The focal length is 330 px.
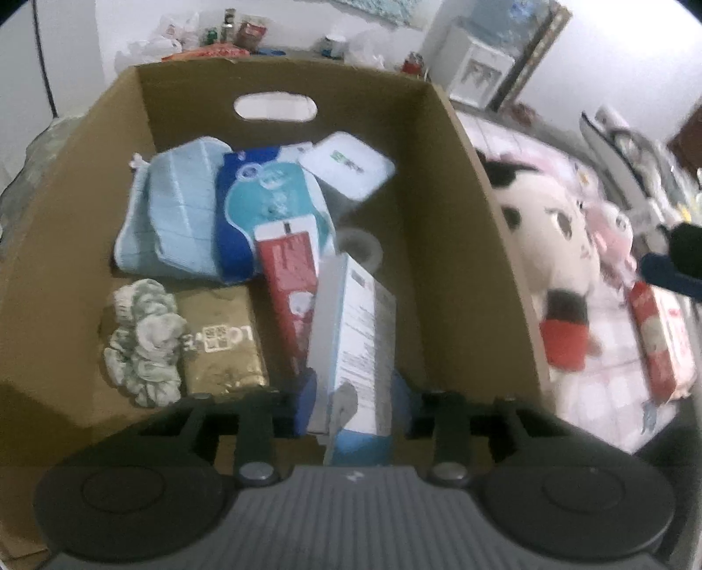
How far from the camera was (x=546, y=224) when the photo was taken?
0.206 meters

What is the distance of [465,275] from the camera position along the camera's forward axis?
191 mm

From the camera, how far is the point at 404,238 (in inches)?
10.76

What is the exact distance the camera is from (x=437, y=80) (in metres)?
1.339

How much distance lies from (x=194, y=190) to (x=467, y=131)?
0.386 meters

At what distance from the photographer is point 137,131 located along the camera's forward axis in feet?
0.736

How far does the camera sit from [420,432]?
98mm

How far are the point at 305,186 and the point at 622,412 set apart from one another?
42.3 centimetres

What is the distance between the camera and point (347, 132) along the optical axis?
293 mm

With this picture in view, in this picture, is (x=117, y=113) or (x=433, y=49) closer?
(x=117, y=113)

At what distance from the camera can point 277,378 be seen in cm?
21.1

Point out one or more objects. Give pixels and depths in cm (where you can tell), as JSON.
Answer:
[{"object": "open brown cardboard box", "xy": [465, 211], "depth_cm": 19.3}, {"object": "white-and-blue carton", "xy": [358, 347]}]

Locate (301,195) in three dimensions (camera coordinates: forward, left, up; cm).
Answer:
(21.9, 3.9, 7.1)

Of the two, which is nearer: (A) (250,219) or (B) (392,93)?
(A) (250,219)

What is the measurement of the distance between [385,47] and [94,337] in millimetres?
1633

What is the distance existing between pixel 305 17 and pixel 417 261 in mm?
1529

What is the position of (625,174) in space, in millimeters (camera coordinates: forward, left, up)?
(459, -537, 249)

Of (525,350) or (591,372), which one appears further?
(591,372)
